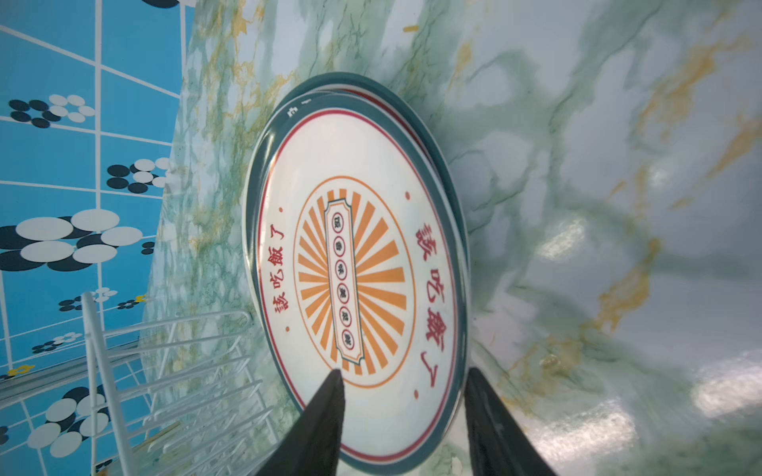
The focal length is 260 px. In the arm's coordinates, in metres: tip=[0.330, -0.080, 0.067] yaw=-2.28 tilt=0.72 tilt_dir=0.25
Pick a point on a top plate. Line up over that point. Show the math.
Top plate: pixel (355, 258)
Where the gripper would land: (399, 382)
Gap right in the image ≈ -0.057 m
Gap up in the image ≈ 0.031 m
Image right, in the arm's axes = (cos(yaw), sin(yaw)) = (cos(-2.28), sin(-2.28)) = (-0.651, -0.759)
Image up, in the arm's axes = (-sin(yaw), cos(yaw)) = (0.759, -0.651)
Move = gap right × image right + gap up × image up = -0.057 × (-0.651, -0.759) + 0.031 × (0.759, -0.651) = (0.061, 0.023) m
Goal = tip + move = (0.330, -0.080) + (0.061, 0.023) = (0.391, -0.057) m
Distance to move = √(0.061² + 0.023²) = 0.065 m
Lined up before moving (within 0.02 m)? 0.065 ≥ 0.02, so no
